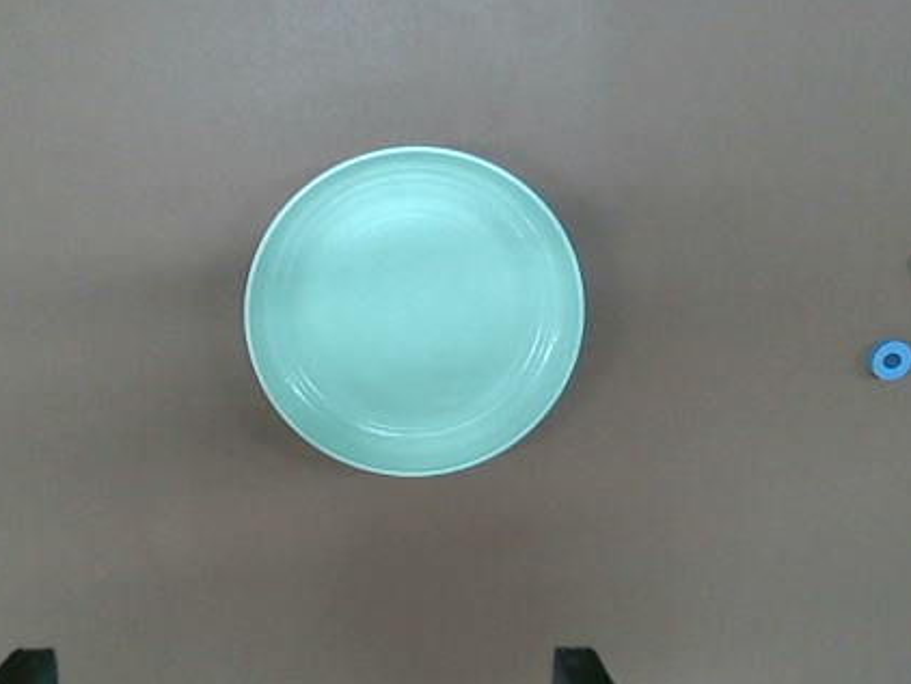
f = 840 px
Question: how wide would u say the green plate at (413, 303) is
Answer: 7.8 in.

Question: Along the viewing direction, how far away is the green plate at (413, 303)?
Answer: 20.0 in.

